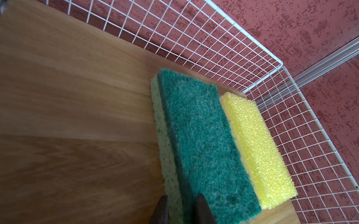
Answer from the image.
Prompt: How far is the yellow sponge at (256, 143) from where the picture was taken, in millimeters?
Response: 169 mm.

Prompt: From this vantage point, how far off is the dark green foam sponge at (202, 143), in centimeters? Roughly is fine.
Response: 12 cm.

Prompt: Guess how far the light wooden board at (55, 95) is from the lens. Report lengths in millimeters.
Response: 94 mm.

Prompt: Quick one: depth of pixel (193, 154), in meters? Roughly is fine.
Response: 0.11 m.

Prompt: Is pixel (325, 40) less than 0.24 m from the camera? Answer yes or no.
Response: No.

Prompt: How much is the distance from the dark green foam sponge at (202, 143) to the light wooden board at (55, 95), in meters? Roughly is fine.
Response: 0.10 m.

